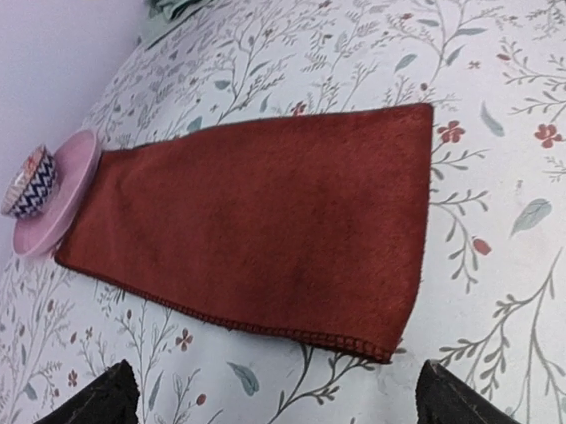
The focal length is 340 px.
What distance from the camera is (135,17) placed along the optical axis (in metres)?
0.626

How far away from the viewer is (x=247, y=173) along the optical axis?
9.28 inches

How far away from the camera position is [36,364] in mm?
266

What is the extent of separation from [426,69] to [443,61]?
16mm

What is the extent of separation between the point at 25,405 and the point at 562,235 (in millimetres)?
466

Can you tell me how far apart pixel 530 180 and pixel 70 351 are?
1.217ft

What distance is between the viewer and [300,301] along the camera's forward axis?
17.0 centimetres

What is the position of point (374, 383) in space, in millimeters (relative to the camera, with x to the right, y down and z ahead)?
(44, 81, 144)

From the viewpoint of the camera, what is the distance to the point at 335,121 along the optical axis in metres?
0.221

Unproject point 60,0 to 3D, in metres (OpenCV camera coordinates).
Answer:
(-0.421, -0.404, 0.466)

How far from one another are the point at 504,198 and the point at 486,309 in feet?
0.201

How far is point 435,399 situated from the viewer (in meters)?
0.080

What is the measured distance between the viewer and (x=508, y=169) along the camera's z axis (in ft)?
0.534

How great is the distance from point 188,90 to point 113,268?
8.90 inches

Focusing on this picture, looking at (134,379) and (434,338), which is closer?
(134,379)

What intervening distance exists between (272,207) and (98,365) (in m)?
0.189

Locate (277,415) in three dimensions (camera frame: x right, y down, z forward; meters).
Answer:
(-0.002, 0.105, 0.155)

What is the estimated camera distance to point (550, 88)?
0.557 ft

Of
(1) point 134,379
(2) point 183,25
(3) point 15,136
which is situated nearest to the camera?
(1) point 134,379

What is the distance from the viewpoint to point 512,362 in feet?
0.390

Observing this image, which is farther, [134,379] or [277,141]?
[277,141]

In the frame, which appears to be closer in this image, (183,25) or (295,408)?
(295,408)

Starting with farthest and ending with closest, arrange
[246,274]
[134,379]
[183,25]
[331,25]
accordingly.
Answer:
[183,25] → [331,25] → [246,274] → [134,379]
